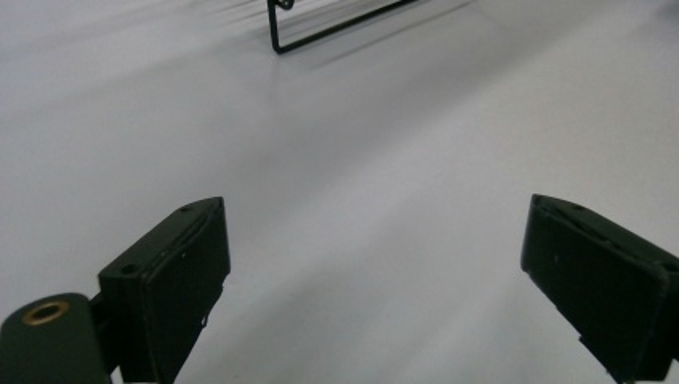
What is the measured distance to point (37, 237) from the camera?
0.470 ft

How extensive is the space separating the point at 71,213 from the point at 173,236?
11.4cm

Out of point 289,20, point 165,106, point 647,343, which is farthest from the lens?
point 289,20

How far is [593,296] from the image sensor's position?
0.072 m

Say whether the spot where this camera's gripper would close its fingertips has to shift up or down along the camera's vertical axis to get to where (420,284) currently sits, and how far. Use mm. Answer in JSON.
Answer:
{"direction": "down", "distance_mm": 36}

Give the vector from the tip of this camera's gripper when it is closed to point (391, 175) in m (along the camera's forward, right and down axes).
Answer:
(0.063, 0.016, -0.011)

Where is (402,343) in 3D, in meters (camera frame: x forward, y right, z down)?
(0.129, 0.023, 0.056)

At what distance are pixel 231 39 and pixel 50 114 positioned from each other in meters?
0.113

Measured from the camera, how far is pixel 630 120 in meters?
0.213

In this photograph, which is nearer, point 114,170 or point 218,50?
point 114,170

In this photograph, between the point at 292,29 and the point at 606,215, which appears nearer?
the point at 606,215

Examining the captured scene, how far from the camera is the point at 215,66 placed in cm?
21.5

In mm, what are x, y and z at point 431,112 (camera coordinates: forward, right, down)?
(205, 54, -47)

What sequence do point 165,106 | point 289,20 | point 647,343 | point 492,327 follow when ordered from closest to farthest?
1. point 647,343
2. point 492,327
3. point 165,106
4. point 289,20

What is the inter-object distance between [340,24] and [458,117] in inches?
4.49

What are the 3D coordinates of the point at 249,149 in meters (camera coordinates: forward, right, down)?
(0.179, -0.047, -0.022)

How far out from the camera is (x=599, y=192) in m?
0.178

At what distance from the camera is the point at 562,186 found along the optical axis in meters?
0.178

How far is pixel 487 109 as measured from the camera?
0.689 ft

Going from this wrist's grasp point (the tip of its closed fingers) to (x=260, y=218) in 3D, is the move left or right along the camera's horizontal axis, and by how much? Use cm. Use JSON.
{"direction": "left", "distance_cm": 4.5}

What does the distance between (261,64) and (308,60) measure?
1.18 inches

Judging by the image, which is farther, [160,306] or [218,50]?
[218,50]

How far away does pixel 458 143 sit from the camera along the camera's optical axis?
192 mm

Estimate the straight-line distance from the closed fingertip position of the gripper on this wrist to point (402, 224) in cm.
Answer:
5.2

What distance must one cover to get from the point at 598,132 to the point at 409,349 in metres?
0.176

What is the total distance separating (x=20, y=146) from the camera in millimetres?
169

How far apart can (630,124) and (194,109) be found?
259mm
